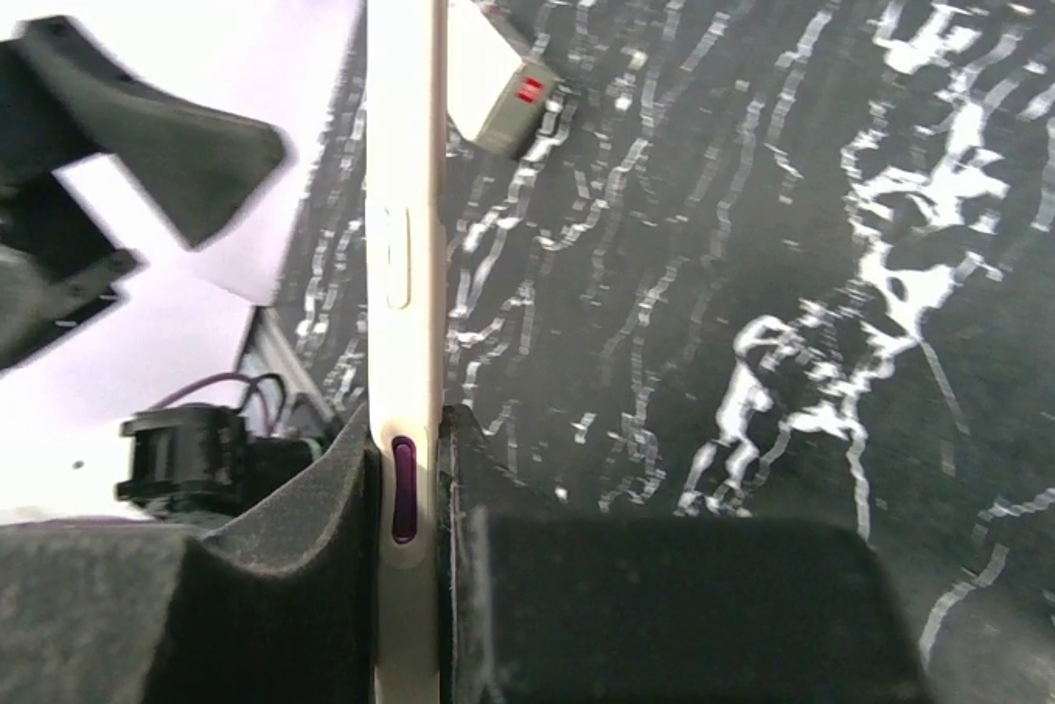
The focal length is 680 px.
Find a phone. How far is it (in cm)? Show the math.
Pixel: (409, 625)
Endpoints: (369, 331), (443, 331)
Span in pixels = 443 - 369 = 74 px
Real span: about 1.2 cm
Distance from the camera = focal length * real span / span in pixels = 680 * 1.2 / 74 = 11.0 cm
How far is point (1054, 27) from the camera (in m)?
0.193
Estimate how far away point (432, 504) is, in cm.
10.9
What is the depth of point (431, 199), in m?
0.108
